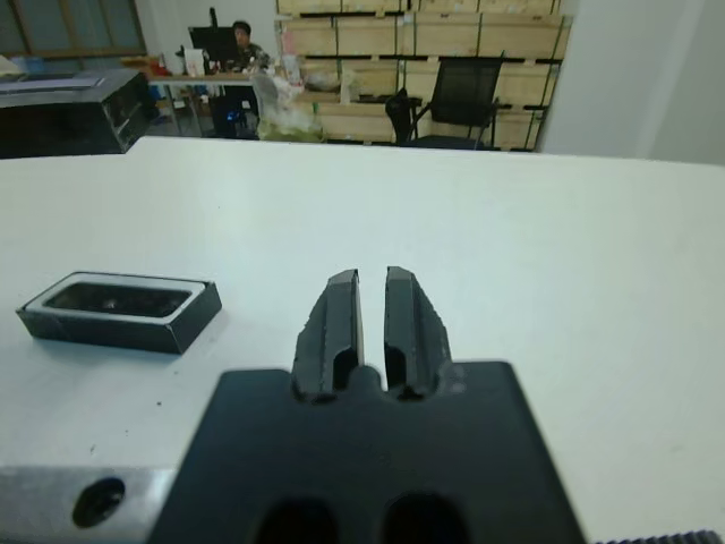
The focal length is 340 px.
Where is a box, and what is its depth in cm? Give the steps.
Position in the image: (119, 311)
Endpoints: (27, 303), (211, 319)
Size in pixels = √((211 - 27)² + (319 - 303)²) = 185 px
Physical size ≈ 11.1 cm
Distance from the camera = focal length · physical size / size in pixels = 340 · 11.1 / 185 = 20.4 cm
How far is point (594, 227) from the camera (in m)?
0.352
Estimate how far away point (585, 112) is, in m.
2.132
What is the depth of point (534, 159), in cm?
57.9
